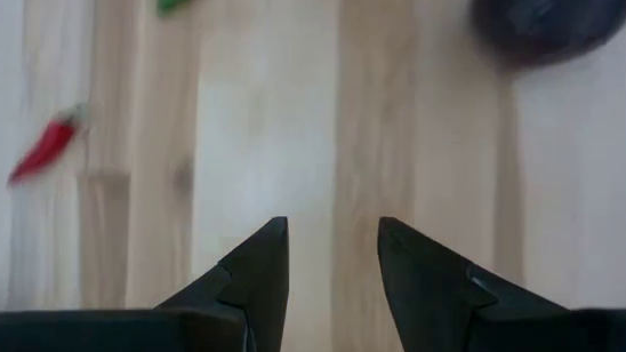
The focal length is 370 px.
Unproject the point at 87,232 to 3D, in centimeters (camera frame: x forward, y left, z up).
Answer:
(23.6, 14.8, -3.7)

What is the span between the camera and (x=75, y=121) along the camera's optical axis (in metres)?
0.239

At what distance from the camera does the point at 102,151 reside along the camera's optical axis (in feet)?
0.776

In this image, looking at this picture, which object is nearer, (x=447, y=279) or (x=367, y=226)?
(x=447, y=279)

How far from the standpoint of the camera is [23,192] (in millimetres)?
242

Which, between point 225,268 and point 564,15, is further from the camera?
point 564,15

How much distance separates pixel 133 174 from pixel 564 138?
25.6 cm

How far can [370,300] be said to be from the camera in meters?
0.215

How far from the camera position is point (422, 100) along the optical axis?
214mm

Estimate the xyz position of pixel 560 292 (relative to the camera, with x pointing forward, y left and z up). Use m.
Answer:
(0.203, -0.133, -0.062)

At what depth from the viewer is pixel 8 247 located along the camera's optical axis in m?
0.243

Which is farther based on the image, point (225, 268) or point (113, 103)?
point (113, 103)

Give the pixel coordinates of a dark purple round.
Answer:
(553,8)

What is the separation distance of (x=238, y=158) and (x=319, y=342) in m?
0.119

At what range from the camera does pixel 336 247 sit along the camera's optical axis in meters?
0.218

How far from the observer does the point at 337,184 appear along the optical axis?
219 millimetres

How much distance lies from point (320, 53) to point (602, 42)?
0.136 m

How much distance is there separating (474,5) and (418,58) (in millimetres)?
41
